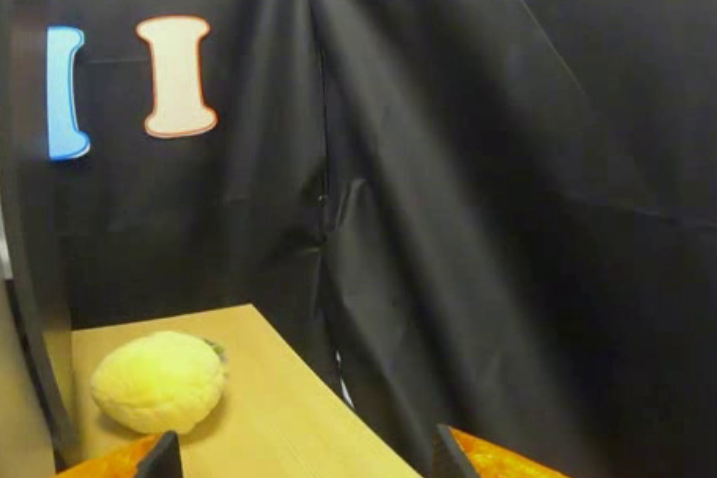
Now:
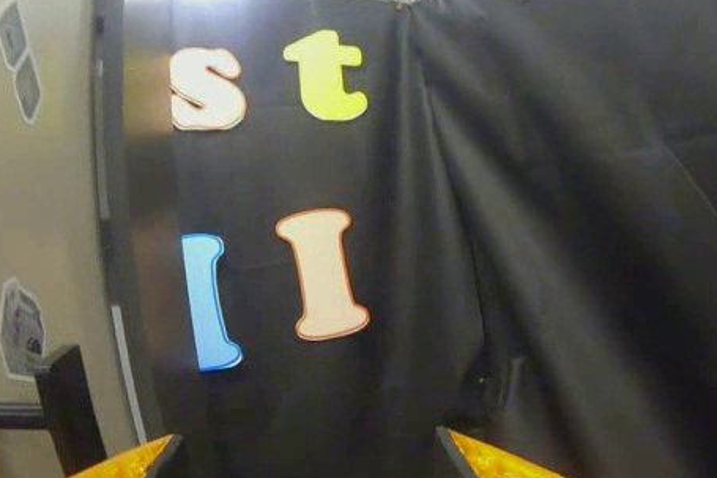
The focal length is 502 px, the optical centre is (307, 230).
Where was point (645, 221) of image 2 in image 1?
[487, 51]
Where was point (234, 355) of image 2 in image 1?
[82, 145]
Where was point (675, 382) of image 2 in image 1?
[504, 198]
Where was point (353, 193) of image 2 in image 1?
[217, 7]
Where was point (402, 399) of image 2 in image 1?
[245, 212]
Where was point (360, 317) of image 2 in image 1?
[208, 119]
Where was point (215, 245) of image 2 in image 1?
[76, 37]
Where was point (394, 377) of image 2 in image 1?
[238, 188]
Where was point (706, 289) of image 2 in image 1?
[539, 113]
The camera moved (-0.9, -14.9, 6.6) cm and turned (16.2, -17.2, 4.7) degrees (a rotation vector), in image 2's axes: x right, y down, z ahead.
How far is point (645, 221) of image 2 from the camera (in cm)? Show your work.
Match in image 1: (487, 51)
Lens distortion: too large to triangulate
Depth by eye ~ 64.0 cm
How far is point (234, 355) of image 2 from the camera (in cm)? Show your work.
Match in image 1: (82, 145)
Lens distortion: too large to triangulate
Depth by eye ~ 90.4 cm
